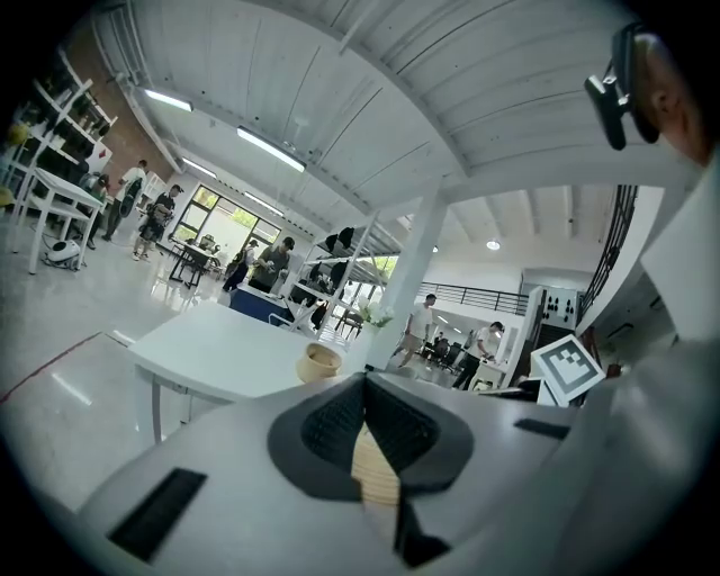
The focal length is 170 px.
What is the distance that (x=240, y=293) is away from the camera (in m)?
1.75

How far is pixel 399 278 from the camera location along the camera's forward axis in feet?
5.25

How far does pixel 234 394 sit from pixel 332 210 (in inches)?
160.32

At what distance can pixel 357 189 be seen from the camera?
269.3cm

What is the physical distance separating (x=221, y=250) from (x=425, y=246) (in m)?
5.03

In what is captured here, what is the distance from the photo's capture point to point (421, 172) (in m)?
1.82

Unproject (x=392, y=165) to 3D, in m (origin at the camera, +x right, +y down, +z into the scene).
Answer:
(0.418, -1.626, 1.921)

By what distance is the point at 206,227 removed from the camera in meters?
3.59

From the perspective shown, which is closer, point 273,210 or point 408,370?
point 408,370

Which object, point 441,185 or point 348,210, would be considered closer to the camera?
point 441,185

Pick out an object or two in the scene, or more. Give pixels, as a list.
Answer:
- box (321, 363)

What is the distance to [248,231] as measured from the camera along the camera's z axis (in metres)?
4.12

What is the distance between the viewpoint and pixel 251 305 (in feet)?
5.97

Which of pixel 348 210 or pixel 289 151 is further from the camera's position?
pixel 348 210

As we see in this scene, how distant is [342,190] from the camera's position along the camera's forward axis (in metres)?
2.72

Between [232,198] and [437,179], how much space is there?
5094 millimetres

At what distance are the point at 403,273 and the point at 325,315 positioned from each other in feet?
2.67

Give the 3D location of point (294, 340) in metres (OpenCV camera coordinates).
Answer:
(-0.328, 0.252, 0.801)
